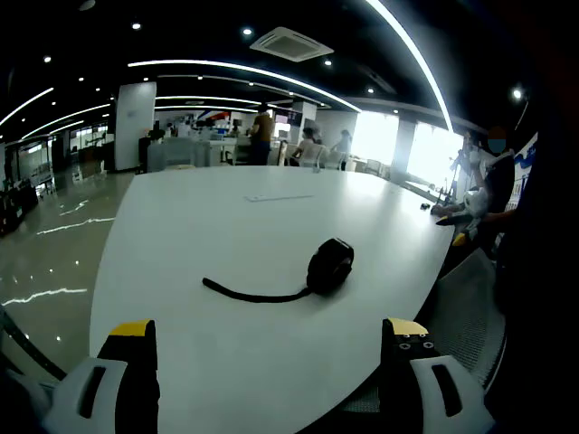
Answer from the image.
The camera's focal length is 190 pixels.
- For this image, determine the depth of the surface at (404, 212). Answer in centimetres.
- 86.4 cm
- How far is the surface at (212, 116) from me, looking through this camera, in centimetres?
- 547.2 cm
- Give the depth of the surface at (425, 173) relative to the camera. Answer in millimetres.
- 3650 mm
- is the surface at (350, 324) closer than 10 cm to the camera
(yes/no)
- No
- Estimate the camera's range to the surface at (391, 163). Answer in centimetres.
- 442.1 cm
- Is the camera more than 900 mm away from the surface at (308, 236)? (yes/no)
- No
